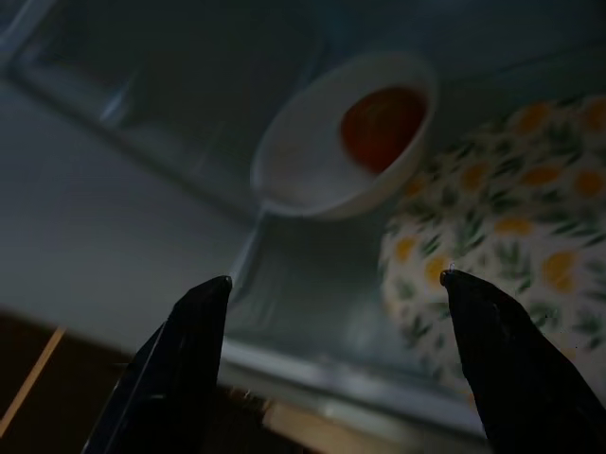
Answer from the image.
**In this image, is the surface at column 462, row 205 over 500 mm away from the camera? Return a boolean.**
false

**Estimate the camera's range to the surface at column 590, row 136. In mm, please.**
219 mm

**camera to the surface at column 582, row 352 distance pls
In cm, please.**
16.9 cm

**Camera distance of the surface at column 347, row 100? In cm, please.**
33.2 cm

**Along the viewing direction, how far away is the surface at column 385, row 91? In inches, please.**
10.8 in

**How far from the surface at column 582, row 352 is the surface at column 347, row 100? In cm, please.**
24.8 cm

